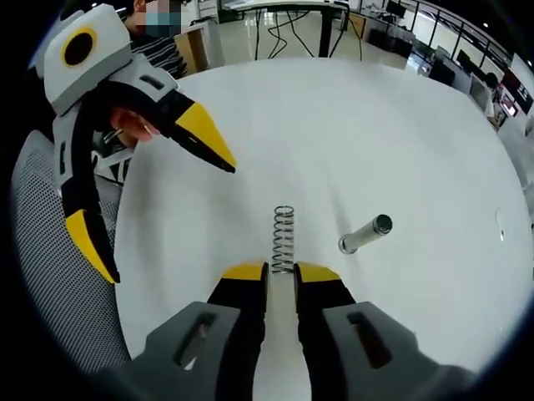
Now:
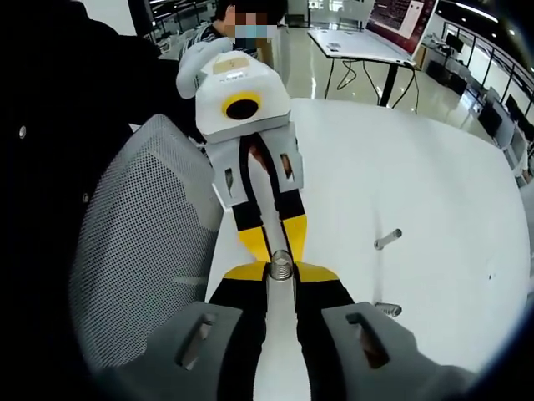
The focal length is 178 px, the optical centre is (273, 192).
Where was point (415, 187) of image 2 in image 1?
[385, 138]
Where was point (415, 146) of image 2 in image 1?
[371, 91]
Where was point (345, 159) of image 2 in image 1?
[269, 118]
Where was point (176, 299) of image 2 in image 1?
[101, 351]
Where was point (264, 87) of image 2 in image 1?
moved
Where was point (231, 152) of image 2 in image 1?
moved
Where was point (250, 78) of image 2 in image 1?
moved
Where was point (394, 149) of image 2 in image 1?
[342, 96]
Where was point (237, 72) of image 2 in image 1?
moved
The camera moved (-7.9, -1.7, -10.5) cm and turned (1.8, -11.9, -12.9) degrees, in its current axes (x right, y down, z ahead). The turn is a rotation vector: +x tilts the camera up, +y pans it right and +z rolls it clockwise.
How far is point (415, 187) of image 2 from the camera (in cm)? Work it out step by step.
In image 1: (385, 138)
Lens distortion: too large to triangulate
Estimated depth ≈ 26.4 cm
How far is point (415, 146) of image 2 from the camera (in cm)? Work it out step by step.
In image 1: (371, 91)
Lens distortion: too large to triangulate
Estimated depth ≈ 31.5 cm
